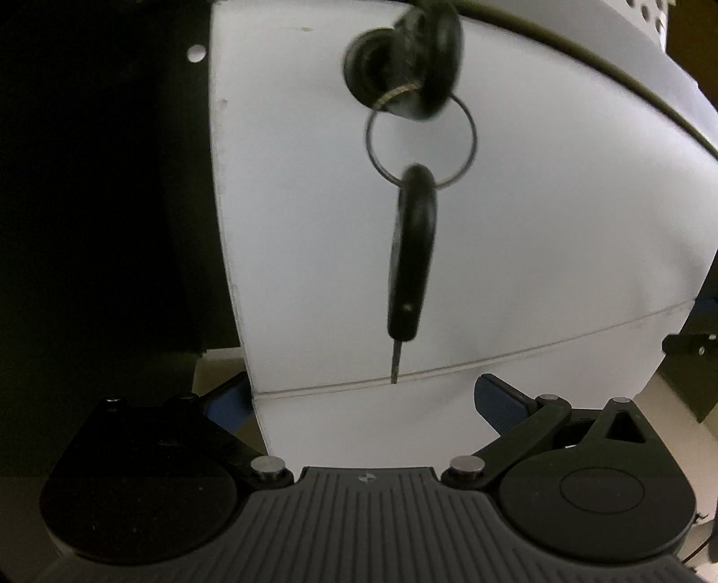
The 3D distance between pixel (x=282, y=476) and pixel (x=178, y=143) comes to 598 millimeters.
Comparing pixel (x=273, y=308) with pixel (x=133, y=67), the nearer to the camera is pixel (x=273, y=308).
The photo places pixel (x=178, y=143) at a depth of 473 millimeters.
Pixel (x=308, y=306) appears at a camera distance of 105 millimeters.
From the lens, pixel (x=127, y=74) is about 283 millimeters away.
The estimated distance from pixel (x=308, y=306) to pixel (x=128, y=378) is 383 millimeters.
The distance between the lens and pixel (x=282, y=476) is 60 millimeters.
In camera coordinates, pixel (x=128, y=378) has a depth of 338 millimeters.
